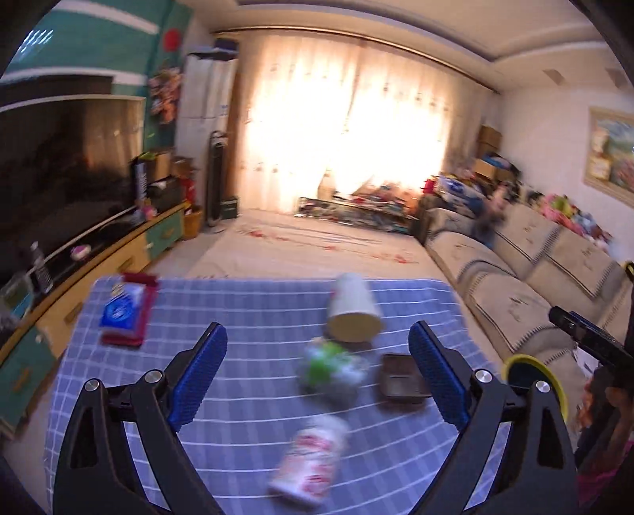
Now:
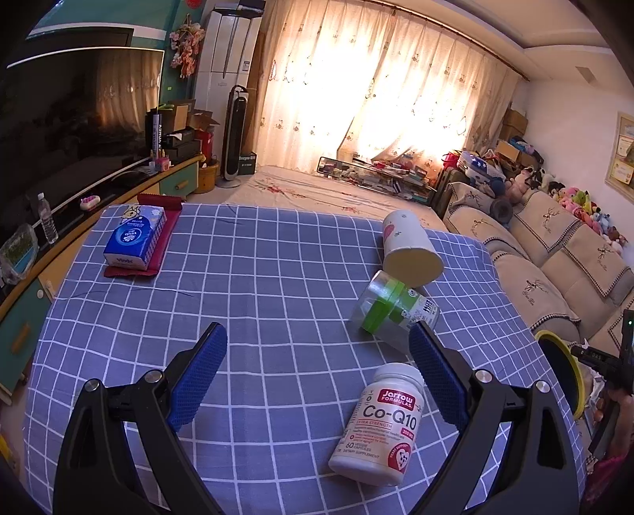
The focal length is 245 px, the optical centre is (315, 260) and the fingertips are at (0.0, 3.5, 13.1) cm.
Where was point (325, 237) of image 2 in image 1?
[280, 304]
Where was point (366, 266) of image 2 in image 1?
[315, 326]
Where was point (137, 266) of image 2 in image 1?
[127, 336]
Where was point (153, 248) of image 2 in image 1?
[139, 321]
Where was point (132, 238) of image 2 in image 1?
[120, 314]
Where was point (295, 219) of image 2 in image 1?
[257, 289]
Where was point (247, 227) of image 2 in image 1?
[215, 299]
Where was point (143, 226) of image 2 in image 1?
[129, 304]
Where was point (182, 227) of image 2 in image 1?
[162, 302]
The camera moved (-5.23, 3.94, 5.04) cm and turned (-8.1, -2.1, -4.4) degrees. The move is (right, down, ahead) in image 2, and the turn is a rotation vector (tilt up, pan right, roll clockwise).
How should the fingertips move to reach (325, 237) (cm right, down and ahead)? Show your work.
Match in image 1: (280, 304)
Lens distortion: small
Corrected for the turn = (280, 304) rotated by (8.1, 2.1, 4.4) degrees = (288, 266)
Shift in x = 288 - 325 = -37 px
Pixels from centre = 288 - 315 = -27 px
Depth = (focal length * move right - pixels from centre * move ahead) / shift = (245 * (-5.23) - (-27) * 5.04) / (-37) = (-1281.35 - (-136.08)) / (-37) = -1145.27 / (-37) = 31.0 cm
Right of the camera = (x - centre x) * depth / focal length = (325 - 315) * 31.0 / 245 = 1.3 cm
Down from the camera = (y - centre y) * depth / focal length = (237 - 260) * 31.0 / 245 = -2.9 cm
Offset = (right, down, depth) - fingertips = (1.3, -2.9, 31.0) - (0.0, 3.5, 13.1) = (1.3, -6.4, 17.9) cm
If I closed now, would that point be between the fingertips? no
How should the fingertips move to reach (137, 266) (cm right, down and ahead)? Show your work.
Match in image 1: (127, 336)
Lens distortion: too large to triangulate
Estimated depth ≈ 20.2 cm
Right of the camera ≈ -18.3 cm
Down from the camera ≈ 0.5 cm
Offset = (right, down, depth) - fingertips = (-18.3, 0.5, 20.2) - (0.0, 3.5, 13.1) = (-18.3, -3.0, 7.1) cm
If I closed now, would that point be between the fingertips? no
